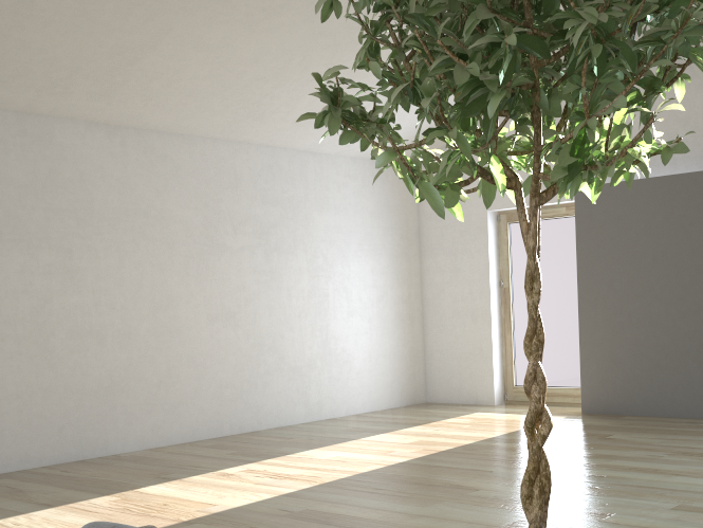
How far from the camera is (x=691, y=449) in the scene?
6.66 meters

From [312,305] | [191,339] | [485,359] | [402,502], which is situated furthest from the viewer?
[485,359]

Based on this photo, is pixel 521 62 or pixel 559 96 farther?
pixel 559 96

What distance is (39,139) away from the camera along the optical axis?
7730mm

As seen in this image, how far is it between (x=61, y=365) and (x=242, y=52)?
2.90 meters

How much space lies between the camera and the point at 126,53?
7.33m

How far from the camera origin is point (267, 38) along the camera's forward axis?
25.3ft

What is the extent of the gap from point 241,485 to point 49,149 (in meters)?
3.28

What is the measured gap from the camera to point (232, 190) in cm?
908

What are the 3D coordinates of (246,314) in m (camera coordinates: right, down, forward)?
(-1.00, 0.49, 9.09)

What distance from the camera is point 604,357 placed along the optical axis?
8.98m

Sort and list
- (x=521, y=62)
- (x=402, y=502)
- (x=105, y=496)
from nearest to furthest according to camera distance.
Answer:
(x=521, y=62)
(x=402, y=502)
(x=105, y=496)

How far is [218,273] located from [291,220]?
42.7 inches

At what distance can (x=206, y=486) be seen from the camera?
6.24m

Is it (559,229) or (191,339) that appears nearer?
(191,339)

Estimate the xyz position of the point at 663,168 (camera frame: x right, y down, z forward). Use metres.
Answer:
(2.99, -0.91, 8.92)

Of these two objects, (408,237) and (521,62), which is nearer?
(521,62)

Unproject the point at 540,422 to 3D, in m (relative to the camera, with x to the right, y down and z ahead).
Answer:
(0.37, 0.31, 1.78)

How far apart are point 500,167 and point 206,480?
5.21 metres

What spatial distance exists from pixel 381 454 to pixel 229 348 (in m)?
2.30

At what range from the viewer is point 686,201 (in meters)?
8.43

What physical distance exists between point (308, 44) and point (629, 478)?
440cm

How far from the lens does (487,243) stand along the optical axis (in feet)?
34.0
